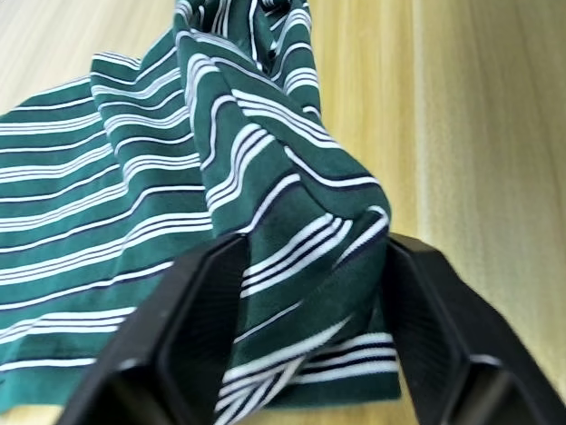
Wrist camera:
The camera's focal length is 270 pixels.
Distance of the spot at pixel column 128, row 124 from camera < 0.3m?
Yes
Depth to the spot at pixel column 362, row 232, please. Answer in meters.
0.086
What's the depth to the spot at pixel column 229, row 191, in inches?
4.2
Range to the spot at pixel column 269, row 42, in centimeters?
16.1
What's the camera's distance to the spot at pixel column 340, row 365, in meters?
0.084
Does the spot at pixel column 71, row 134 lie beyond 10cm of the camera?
Yes
